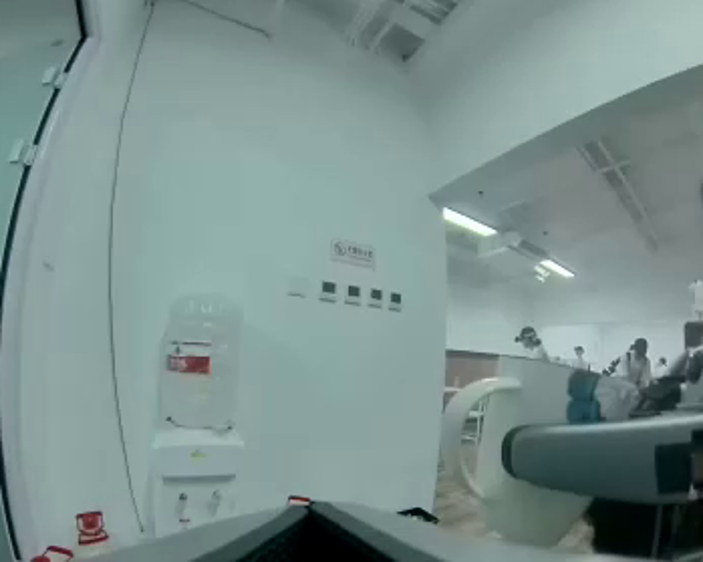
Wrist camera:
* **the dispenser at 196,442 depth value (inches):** 29.7
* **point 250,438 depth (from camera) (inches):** 42.4
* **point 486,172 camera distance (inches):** 63.4
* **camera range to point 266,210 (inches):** 52.5
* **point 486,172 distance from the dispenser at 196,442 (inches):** 71.4
